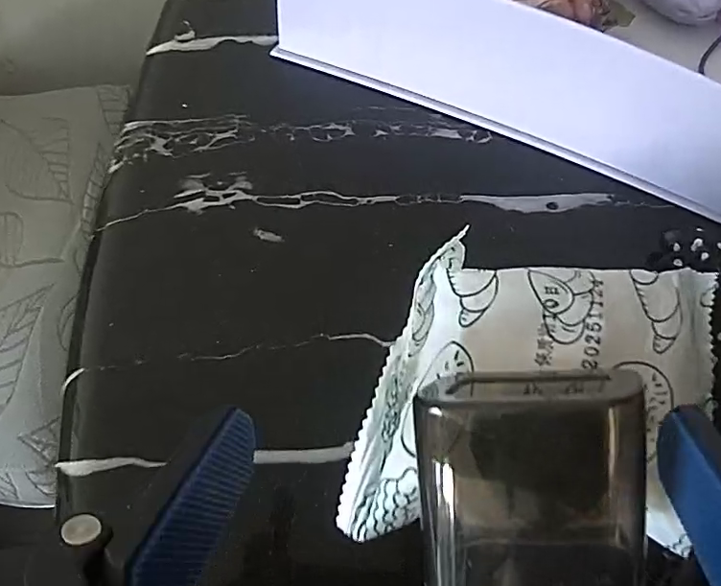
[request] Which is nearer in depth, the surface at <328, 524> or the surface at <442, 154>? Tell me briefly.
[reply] The surface at <328, 524> is closer.
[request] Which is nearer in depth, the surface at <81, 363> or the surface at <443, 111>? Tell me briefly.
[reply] The surface at <81, 363> is closer.
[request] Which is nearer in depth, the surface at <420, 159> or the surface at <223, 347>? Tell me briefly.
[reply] The surface at <223, 347> is closer.
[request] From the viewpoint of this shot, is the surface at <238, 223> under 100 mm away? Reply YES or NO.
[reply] NO
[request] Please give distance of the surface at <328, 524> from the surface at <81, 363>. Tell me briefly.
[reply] The distance is about 92 mm.
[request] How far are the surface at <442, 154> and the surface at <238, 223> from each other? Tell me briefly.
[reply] Straight line: 81 mm.
